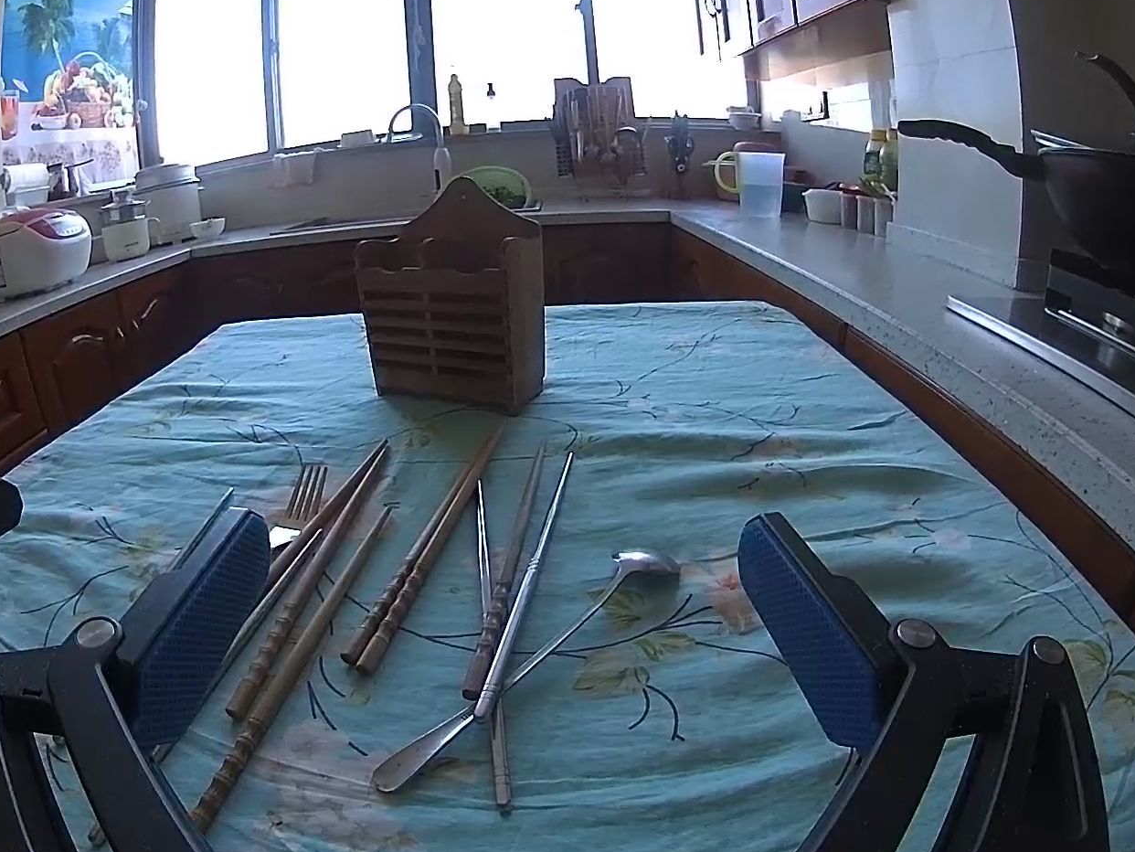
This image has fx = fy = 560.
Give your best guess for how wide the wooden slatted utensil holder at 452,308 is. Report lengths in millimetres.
159 mm
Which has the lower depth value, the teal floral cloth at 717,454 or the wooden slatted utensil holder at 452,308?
the teal floral cloth
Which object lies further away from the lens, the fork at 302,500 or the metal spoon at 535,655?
the fork
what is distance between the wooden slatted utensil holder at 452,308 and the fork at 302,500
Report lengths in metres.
0.188 m
